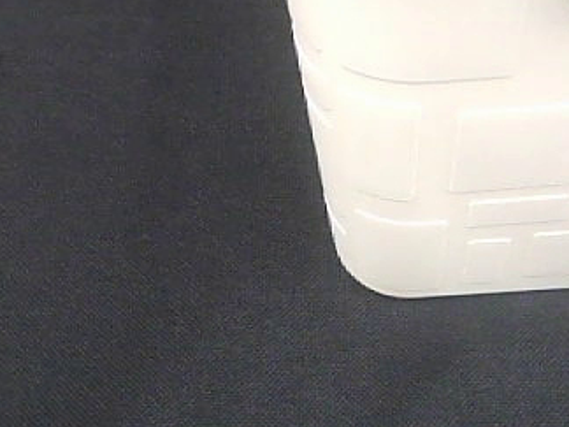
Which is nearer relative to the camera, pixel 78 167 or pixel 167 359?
pixel 167 359

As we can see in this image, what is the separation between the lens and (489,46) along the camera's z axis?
0.807ft

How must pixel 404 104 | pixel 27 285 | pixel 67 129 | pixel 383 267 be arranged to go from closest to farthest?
pixel 404 104, pixel 383 267, pixel 27 285, pixel 67 129

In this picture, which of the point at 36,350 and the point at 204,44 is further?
the point at 204,44

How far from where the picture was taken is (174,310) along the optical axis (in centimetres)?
39.3

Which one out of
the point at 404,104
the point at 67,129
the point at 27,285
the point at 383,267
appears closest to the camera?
the point at 404,104

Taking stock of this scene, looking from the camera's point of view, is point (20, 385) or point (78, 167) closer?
point (20, 385)

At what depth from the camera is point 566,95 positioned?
265 mm

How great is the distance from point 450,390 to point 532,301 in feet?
0.193

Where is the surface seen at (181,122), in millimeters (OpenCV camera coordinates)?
(-53, -47, 460)

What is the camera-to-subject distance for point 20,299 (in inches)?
15.82

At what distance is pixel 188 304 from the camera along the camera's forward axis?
39.4cm

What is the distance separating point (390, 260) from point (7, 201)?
0.640ft

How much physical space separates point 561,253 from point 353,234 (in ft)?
0.280

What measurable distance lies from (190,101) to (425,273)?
6.80 inches

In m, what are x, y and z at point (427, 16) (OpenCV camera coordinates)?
(0.038, -0.052, 0.236)

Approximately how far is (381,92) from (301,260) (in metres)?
0.152

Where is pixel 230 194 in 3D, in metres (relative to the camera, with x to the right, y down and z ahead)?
(-0.026, -0.009, 0.430)

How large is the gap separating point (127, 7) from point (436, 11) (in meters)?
0.313

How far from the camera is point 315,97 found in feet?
0.954

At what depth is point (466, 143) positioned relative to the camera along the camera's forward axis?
28.5 cm

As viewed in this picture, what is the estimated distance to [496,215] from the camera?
1.063ft

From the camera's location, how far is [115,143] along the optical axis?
45.3 cm
